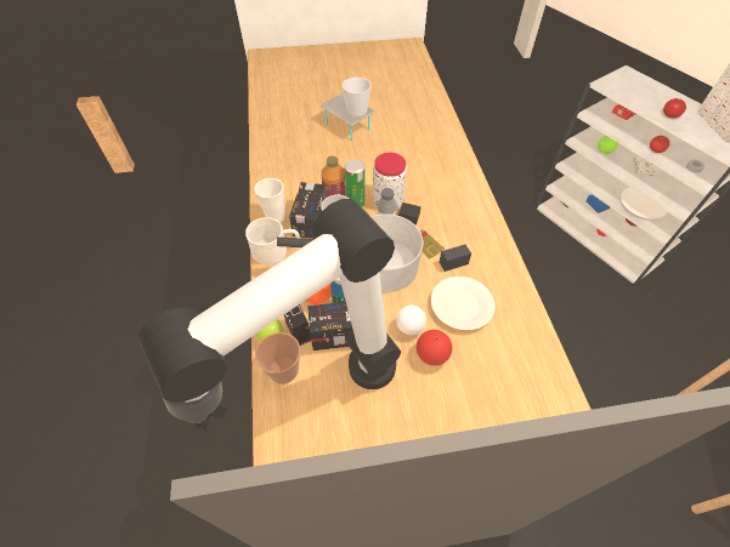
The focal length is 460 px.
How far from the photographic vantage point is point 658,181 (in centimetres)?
191.7

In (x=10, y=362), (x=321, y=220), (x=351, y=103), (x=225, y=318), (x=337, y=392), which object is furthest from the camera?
(x=10, y=362)

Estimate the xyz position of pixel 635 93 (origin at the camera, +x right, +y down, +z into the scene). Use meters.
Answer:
(1.075, -0.714, 1.804)

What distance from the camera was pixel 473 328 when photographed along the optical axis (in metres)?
1.017

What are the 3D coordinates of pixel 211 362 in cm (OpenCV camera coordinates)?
(-17.5, 10.2, 52.8)

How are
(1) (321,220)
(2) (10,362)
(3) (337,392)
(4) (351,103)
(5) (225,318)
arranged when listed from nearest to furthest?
(5) (225,318) < (1) (321,220) < (3) (337,392) < (4) (351,103) < (2) (10,362)

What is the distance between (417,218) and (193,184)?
1735 millimetres

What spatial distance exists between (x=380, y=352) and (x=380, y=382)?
0.345ft

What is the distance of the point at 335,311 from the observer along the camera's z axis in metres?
0.967

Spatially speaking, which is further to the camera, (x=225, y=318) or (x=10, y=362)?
(x=10, y=362)

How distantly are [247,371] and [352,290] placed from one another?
1349mm

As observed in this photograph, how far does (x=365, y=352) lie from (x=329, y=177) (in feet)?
1.712

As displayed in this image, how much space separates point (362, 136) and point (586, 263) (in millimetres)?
1375

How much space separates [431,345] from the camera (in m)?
0.936

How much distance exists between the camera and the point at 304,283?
565 millimetres

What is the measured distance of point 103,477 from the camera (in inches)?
64.48

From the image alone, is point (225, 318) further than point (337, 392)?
No

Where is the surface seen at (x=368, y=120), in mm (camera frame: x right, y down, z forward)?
(11, -479, 1436)

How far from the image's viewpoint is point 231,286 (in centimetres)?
212.4

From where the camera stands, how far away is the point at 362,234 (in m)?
0.565

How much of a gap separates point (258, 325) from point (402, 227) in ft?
2.100

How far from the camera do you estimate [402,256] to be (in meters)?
1.155
